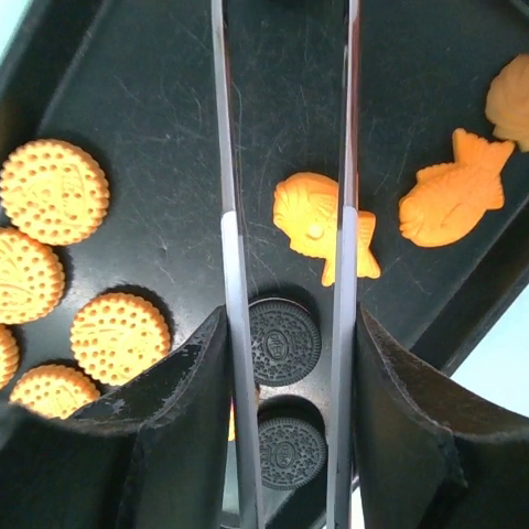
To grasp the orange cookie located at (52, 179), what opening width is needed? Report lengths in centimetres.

About 5 centimetres.

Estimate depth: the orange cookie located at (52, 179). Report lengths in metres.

It's about 0.21 metres away.

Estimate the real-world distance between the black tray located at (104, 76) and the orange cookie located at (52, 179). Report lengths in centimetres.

Roughly 5 centimetres.

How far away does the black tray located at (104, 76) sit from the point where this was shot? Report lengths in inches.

Depth: 8 inches.

